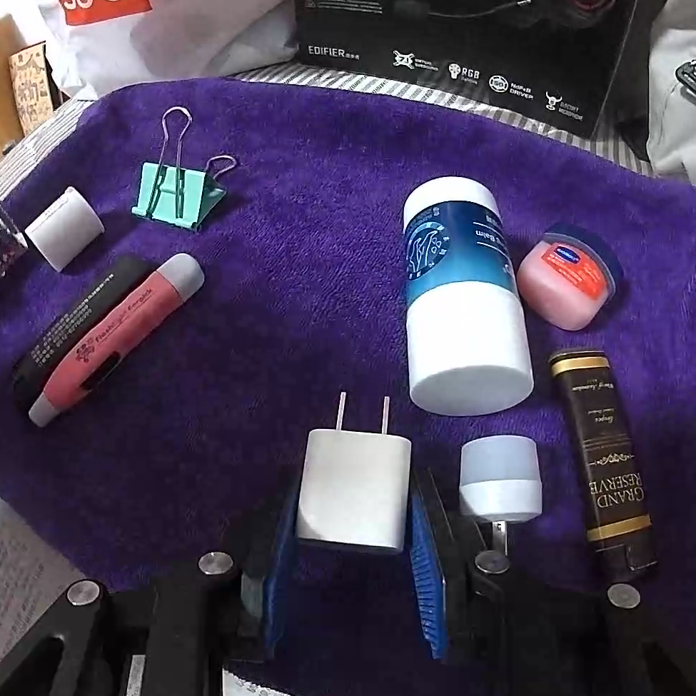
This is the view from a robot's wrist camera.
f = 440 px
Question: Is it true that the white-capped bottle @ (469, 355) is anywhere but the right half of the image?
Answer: No.

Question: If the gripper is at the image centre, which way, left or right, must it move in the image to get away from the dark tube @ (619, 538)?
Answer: Left.

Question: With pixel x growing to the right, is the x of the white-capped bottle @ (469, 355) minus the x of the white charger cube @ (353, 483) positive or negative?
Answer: Positive.

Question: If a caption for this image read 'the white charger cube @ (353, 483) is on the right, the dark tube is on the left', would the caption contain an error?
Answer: Yes.

